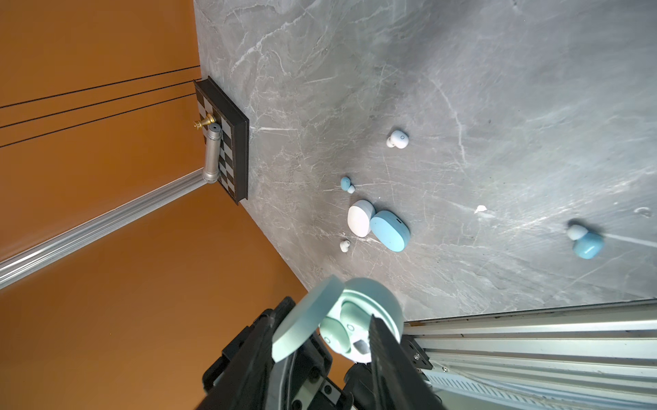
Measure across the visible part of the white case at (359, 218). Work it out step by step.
Physical span: about 6.0 cm
Opposite edges: (356, 235), (363, 200)
Apparent span = sqrt((363 - 356)^2 + (235 - 200)^2) = 36 px
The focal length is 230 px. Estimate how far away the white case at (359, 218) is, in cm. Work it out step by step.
Depth = focal length * physical span / apparent span = 230 * 6.0 / 36 = 38.3 cm
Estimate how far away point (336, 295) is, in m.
0.107
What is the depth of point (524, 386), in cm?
32.1
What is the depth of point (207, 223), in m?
0.829
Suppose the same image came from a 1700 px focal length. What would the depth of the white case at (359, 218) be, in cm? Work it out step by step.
Depth = focal length * physical span / apparent span = 1700 * 6.0 / 36 = 283.3 cm
